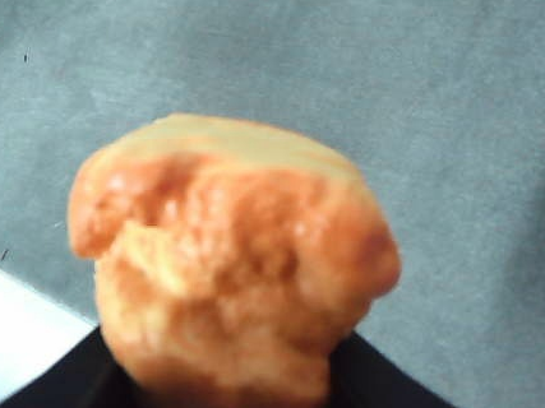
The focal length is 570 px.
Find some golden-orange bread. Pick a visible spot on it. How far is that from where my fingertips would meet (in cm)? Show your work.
Where the fingertips would meet: at (222, 305), depth ≈ 12.3 cm
Golden-orange bread: at (240, 242), depth ≈ 7.7 cm
Ahead = object depth − fingertip depth = 7.7 − 12.3 = -4.6 cm
Right of the fingertips ≈ 0.2 cm
Down from the fingertips ≈ -2.0 cm
Distance = √(ahead² + right² + down²) = √((-4.6)² + 0.2² + (-2.0)²) = 5.0 cm
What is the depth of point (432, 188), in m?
0.274
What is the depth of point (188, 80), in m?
0.372
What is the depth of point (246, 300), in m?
0.077
